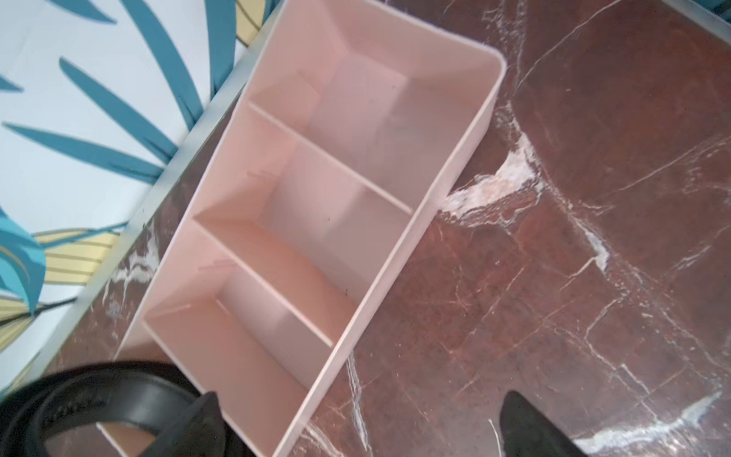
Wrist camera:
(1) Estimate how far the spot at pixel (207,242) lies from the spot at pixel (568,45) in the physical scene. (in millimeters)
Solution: Roughly 255 mm in a straight line.
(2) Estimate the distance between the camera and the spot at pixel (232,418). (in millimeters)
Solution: It's roughly 169 mm from the lens.
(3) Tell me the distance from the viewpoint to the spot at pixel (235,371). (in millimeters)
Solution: Its depth is about 200 mm.
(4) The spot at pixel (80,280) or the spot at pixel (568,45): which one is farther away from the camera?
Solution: The spot at pixel (80,280) is deeper.
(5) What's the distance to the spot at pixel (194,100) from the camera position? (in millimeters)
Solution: 277 mm from the camera.
